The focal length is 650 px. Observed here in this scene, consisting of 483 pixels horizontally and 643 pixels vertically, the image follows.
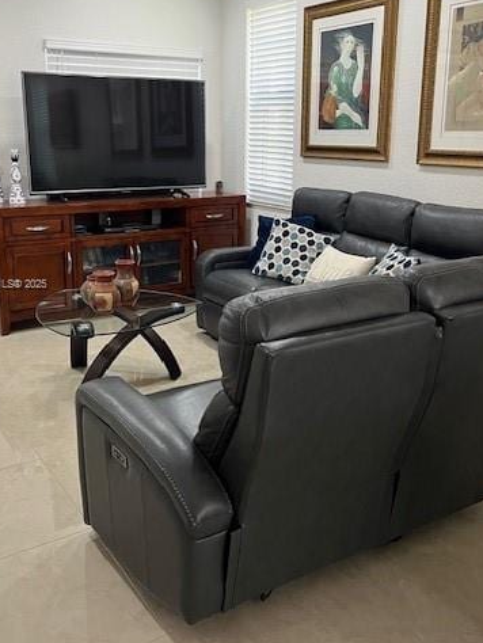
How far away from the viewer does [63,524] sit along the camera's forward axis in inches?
93.5

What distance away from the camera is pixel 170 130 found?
4.89 metres

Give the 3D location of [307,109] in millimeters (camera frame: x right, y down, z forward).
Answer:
(477, -1540, 4625)

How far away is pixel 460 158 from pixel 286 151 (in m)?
1.66

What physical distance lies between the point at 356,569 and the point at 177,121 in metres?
3.72

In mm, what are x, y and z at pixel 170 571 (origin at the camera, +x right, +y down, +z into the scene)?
(-191, 665, 1755)

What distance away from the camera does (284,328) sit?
1.53 meters

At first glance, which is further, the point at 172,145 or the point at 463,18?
the point at 172,145

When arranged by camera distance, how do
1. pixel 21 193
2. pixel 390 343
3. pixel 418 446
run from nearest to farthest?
pixel 390 343 → pixel 418 446 → pixel 21 193

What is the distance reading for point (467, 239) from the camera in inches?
129

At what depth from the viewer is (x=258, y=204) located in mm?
5329

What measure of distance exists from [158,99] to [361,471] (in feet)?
12.2

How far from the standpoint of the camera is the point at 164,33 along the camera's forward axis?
199 inches

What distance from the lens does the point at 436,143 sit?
373 centimetres

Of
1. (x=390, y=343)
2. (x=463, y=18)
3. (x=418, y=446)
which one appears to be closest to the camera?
(x=390, y=343)

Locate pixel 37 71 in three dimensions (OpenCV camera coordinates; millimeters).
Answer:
(-1484, -1819, 4550)

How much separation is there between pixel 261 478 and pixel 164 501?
0.26 metres

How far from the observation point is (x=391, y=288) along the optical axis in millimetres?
1741

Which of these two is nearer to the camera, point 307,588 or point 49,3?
point 307,588

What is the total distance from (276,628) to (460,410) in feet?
2.75

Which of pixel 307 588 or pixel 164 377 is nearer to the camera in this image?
pixel 307 588

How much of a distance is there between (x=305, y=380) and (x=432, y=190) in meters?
2.65

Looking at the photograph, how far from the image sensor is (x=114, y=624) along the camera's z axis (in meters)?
1.91
